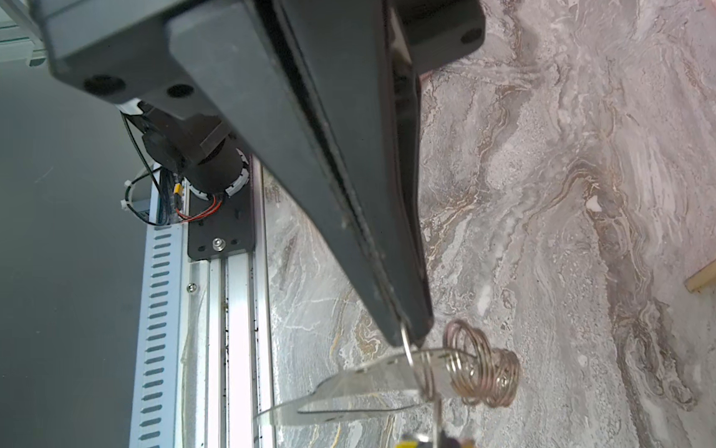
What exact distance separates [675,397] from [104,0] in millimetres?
492

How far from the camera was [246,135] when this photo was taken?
0.093 meters

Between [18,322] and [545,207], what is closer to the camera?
[545,207]

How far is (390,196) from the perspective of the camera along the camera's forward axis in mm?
92

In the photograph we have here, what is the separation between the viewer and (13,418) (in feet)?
1.521

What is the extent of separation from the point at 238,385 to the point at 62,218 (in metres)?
0.294

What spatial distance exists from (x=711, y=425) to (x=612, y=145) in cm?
31.5

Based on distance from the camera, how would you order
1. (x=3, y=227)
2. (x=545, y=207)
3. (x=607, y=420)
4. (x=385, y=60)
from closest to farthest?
(x=385, y=60) → (x=607, y=420) → (x=545, y=207) → (x=3, y=227)

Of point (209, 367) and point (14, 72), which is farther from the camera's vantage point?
point (14, 72)

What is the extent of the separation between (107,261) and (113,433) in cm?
17.4

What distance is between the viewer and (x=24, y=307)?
51.5 centimetres

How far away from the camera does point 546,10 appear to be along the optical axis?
61.8 cm

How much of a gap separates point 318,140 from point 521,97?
1.761ft

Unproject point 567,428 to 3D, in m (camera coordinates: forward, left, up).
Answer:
(0.370, -0.201, -0.183)

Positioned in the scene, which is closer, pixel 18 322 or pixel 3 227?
pixel 18 322

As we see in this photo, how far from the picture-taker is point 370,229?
9.3 cm

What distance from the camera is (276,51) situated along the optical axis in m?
0.090

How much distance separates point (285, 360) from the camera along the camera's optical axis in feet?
1.460

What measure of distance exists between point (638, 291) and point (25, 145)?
76.2 centimetres

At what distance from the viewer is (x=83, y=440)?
44.3 centimetres

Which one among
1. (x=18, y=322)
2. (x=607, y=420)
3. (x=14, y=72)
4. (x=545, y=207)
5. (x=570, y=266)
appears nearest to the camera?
(x=607, y=420)

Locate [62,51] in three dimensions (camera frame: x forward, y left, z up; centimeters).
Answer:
(9.7, 5.8, 3.3)

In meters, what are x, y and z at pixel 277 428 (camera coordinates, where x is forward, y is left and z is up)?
(0.416, 0.071, -0.180)
